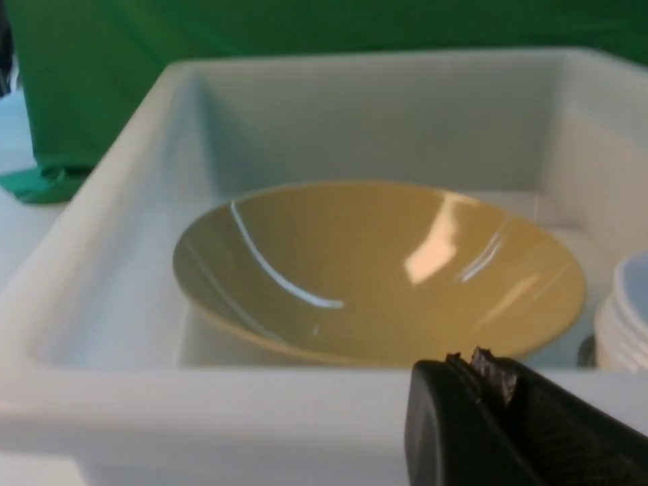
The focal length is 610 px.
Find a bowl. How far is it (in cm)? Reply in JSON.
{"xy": [380, 269], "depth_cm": 42.4}
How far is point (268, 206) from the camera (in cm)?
42.7
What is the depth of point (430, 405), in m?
0.105
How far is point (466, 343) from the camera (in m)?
0.355
